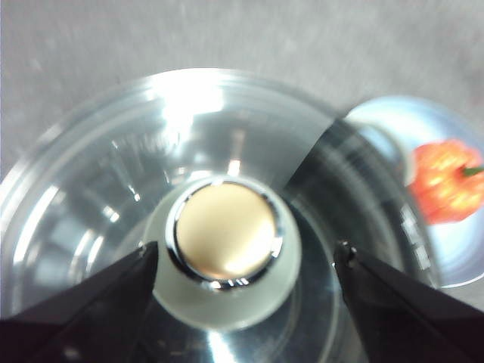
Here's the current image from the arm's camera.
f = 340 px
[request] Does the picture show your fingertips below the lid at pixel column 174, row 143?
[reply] Yes.
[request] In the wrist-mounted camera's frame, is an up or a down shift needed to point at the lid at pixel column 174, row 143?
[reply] Needs to go up.
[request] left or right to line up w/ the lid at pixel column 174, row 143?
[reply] Left for the lid at pixel column 174, row 143.
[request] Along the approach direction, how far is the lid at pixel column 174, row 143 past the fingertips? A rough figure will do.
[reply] About 0.11 m.
